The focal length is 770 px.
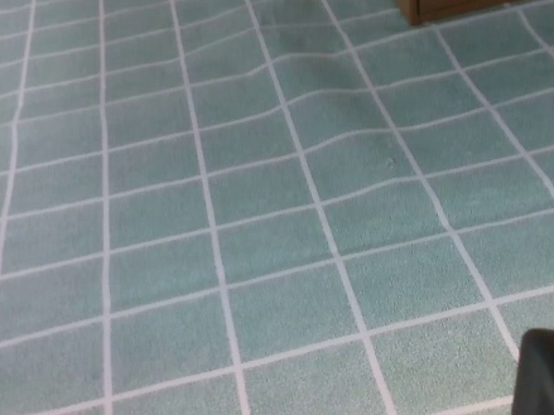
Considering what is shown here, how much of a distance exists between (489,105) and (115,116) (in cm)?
19.1

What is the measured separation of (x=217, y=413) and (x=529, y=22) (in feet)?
0.913

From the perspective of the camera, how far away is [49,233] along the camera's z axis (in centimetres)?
34.4

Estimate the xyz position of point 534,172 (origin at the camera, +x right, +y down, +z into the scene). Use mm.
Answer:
(109, -15, 325)

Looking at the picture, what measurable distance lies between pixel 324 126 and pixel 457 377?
0.157 m

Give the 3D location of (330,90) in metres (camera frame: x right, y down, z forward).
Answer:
(0.027, -0.061, 0.396)

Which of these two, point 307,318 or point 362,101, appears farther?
point 362,101

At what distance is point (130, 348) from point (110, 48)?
0.237 metres

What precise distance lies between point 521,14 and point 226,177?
193 mm

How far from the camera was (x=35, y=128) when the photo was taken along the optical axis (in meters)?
0.412

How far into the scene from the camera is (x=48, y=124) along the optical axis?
1.353 ft

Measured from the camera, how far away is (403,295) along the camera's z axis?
0.932 feet

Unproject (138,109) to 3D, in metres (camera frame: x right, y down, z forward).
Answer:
(-0.074, -0.052, 0.411)

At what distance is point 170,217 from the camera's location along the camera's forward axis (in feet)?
1.115

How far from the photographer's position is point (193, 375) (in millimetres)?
272

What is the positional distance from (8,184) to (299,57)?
0.546 feet

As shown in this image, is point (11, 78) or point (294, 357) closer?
point (294, 357)

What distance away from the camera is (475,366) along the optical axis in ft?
0.840

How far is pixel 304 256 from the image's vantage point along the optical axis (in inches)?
12.11

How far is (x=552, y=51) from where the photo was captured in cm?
39.1
